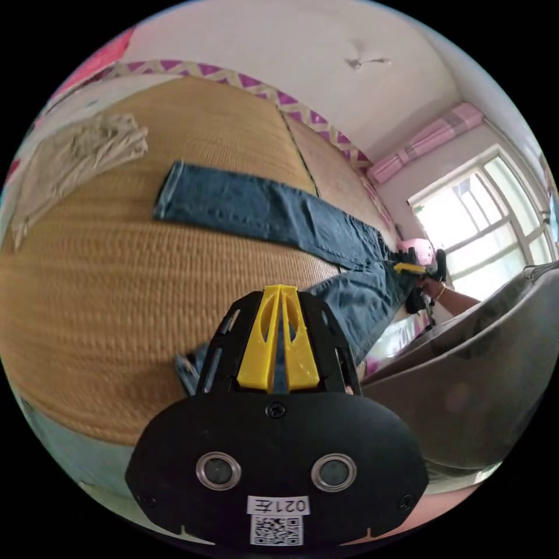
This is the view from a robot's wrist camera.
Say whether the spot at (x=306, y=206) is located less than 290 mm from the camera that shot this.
No.
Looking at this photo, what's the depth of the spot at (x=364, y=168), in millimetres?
The spot at (x=364, y=168) sits about 2105 mm away.
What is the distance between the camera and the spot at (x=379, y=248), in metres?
Its depth is about 0.875 m.
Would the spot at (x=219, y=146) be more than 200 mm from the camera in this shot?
Yes.
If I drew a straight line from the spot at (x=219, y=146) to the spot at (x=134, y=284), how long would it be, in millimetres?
Around 505 mm.
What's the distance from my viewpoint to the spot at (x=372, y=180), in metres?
That's 2.053 m.
